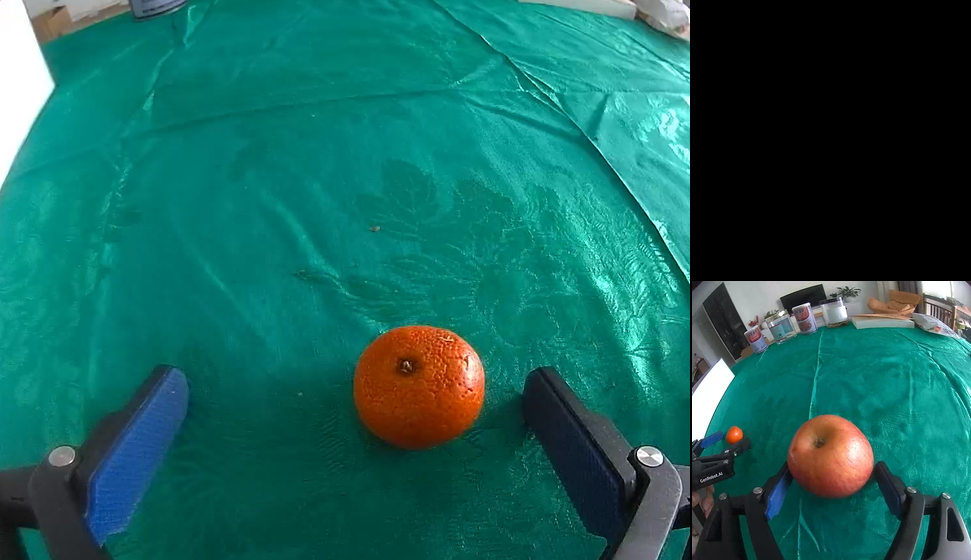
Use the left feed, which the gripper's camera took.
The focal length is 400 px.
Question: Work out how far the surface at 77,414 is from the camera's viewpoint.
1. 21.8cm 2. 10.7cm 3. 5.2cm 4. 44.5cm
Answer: 2. 10.7cm

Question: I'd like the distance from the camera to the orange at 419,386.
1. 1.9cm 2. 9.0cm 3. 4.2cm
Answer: 2. 9.0cm

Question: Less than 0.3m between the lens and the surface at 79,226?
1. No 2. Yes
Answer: 2. Yes

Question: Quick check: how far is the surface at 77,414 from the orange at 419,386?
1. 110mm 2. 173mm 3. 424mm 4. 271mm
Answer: 1. 110mm

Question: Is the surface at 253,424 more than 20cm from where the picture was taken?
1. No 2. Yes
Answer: 1. No

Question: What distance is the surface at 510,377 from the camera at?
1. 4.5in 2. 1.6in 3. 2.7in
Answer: 1. 4.5in

